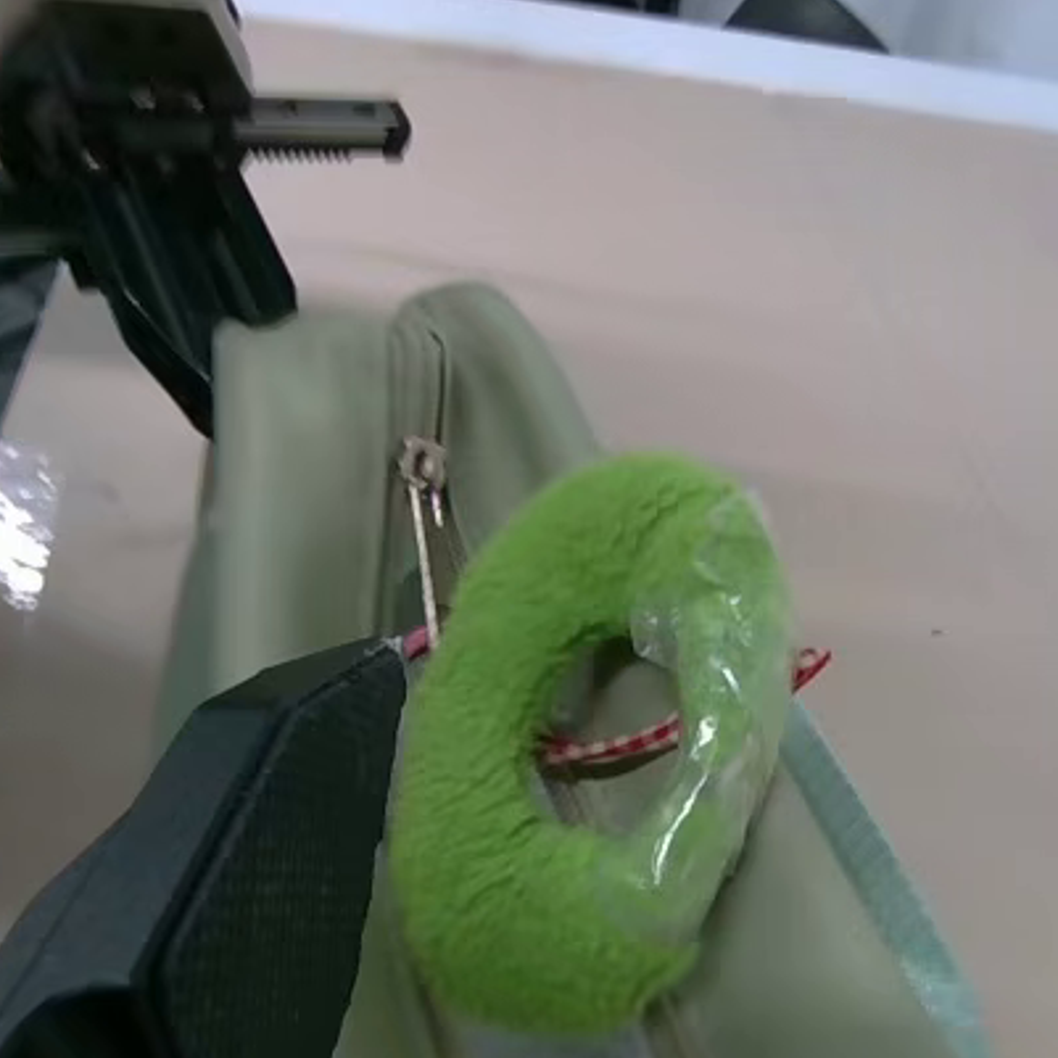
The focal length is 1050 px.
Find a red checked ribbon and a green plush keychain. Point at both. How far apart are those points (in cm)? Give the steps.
Red checked ribbon: at (653, 740), depth ≈ 14.5 cm
Green plush keychain: at (547, 924), depth ≈ 13.1 cm
Difference across the image ≈ 2.5 cm
Depth difference = 14.5 - 13.1 = 1.4 cm
Straight-line distance = √(difference across the image² + depth difference²) = √(2.5² + 1.4²) = 2.9 cm
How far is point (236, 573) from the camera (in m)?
0.160
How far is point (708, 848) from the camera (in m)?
0.133
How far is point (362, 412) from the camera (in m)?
0.184
